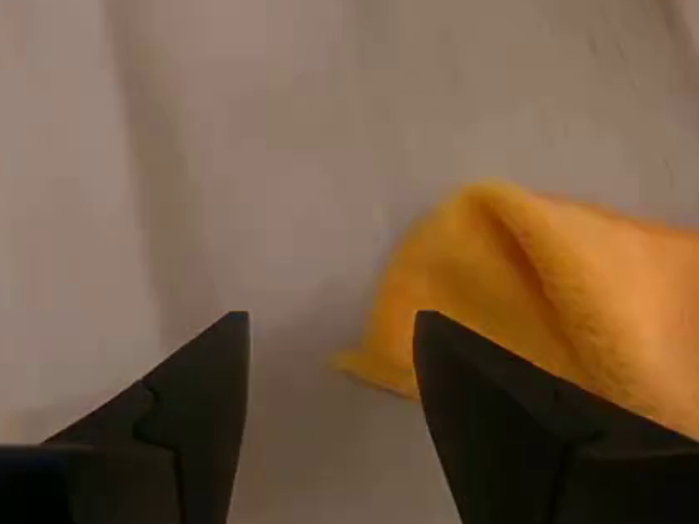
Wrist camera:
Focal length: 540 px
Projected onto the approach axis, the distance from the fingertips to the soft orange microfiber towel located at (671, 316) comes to 0.9 cm.
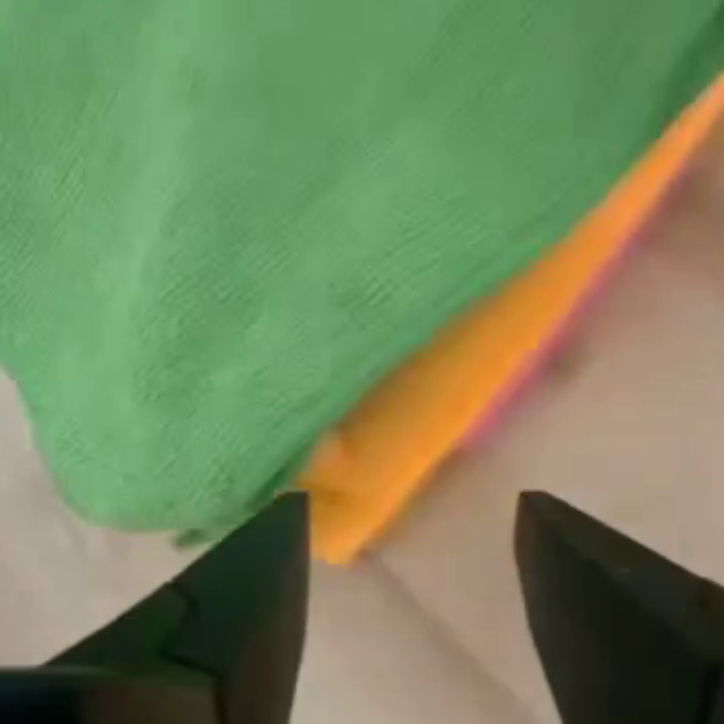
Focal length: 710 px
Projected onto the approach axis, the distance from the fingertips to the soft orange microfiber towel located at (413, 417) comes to 7.2 cm.
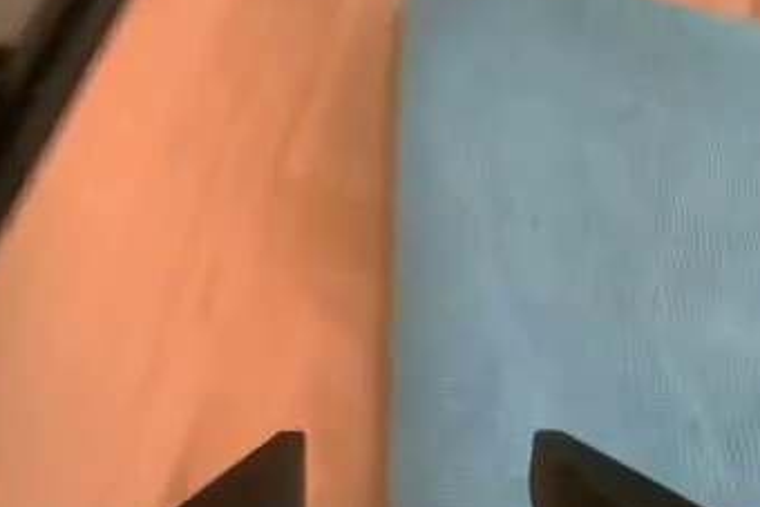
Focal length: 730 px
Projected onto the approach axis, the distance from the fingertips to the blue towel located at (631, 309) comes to 10.3 cm.
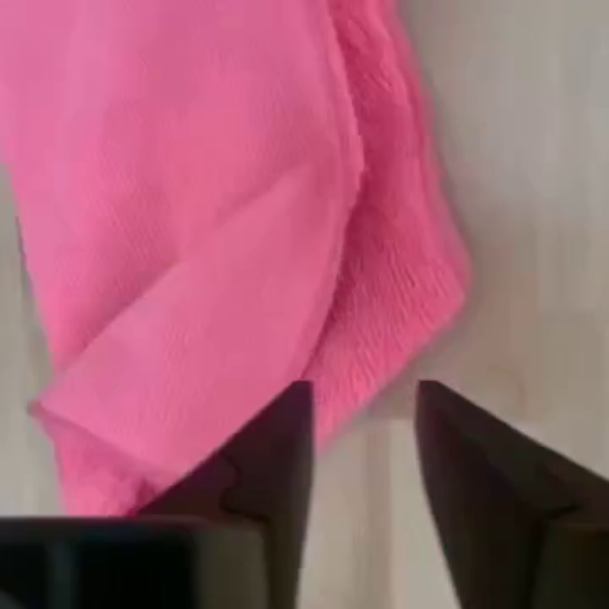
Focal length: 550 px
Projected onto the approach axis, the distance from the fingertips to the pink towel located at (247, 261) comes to 5.9 cm.
